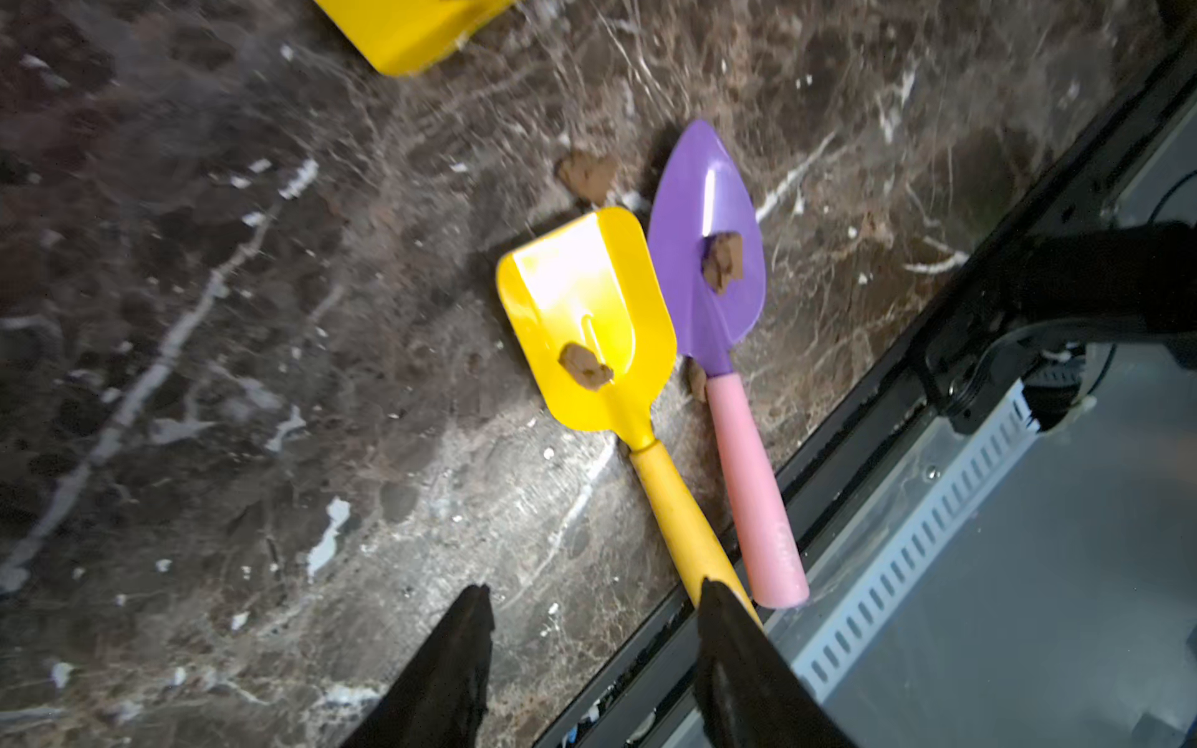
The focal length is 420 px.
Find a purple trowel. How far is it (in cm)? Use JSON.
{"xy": [704, 204], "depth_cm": 20.5}
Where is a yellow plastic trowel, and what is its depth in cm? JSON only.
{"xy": [405, 35], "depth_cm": 16.0}
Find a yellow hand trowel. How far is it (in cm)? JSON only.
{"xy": [580, 292], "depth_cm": 19.1}
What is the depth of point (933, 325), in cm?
26.0
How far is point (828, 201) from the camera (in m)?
0.239
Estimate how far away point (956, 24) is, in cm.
26.0
